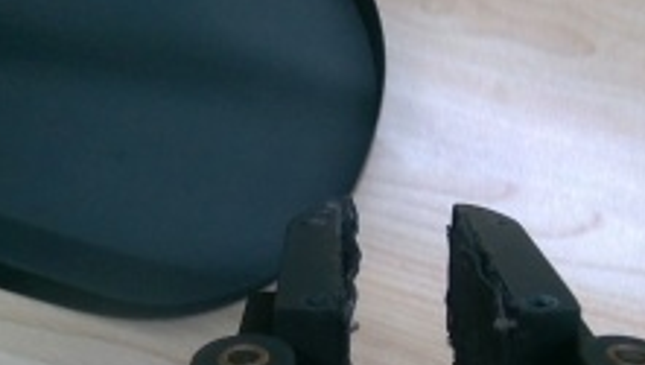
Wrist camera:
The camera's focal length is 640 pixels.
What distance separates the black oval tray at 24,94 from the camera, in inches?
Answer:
9.1 in.
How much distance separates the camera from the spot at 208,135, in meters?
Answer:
0.226 m.
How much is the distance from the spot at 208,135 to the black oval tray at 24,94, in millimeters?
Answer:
67 mm.
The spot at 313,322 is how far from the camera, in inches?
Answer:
3.0 in.
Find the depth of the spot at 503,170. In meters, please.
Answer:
0.223 m.
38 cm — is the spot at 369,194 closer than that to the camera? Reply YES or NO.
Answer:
YES.
